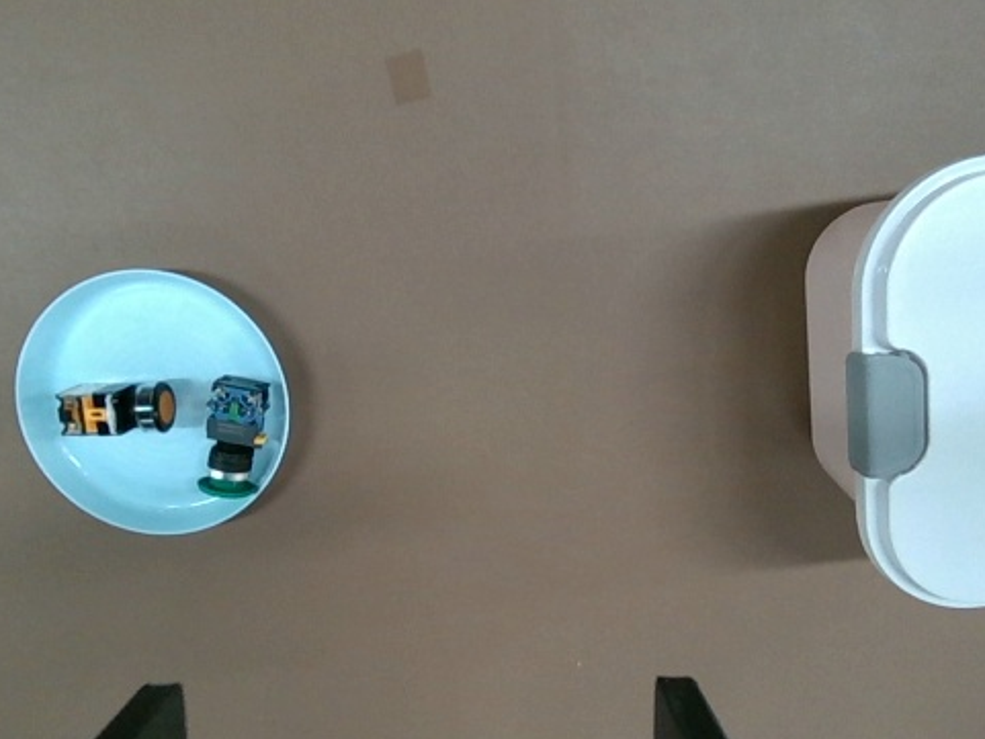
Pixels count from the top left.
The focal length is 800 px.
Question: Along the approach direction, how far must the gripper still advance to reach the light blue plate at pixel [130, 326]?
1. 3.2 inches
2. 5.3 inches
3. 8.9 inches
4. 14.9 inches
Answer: 4

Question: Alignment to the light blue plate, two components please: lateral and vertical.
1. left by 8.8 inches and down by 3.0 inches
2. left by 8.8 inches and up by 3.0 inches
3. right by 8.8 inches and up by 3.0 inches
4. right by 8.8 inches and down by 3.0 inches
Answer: 2

